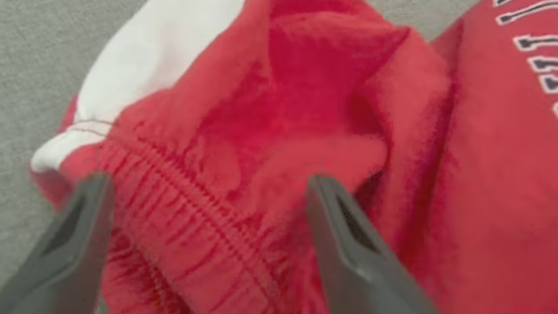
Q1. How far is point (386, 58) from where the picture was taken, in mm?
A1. about 152 millimetres

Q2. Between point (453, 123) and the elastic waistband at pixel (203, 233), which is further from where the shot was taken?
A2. point (453, 123)

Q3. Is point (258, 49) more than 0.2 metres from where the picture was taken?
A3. no

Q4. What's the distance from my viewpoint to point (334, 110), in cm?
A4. about 14.9 centimetres

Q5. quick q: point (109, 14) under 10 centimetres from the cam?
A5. no

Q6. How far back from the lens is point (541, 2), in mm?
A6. about 155 millimetres

